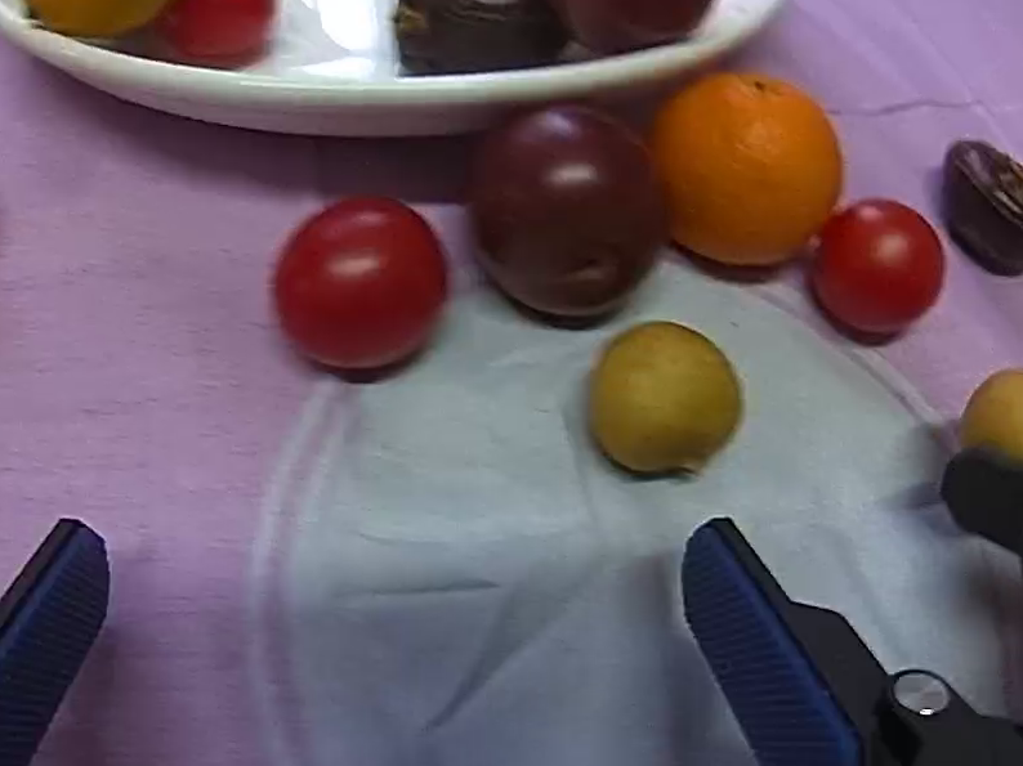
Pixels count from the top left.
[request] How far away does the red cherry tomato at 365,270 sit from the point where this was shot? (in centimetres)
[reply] 13.4 cm.
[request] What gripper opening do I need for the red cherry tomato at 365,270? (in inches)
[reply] 1.2 in.
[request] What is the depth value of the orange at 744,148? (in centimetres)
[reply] 14.6 cm.
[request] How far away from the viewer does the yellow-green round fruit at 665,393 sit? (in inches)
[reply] 5.0 in.
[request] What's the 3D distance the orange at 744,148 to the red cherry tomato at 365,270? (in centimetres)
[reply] 8.0 cm.
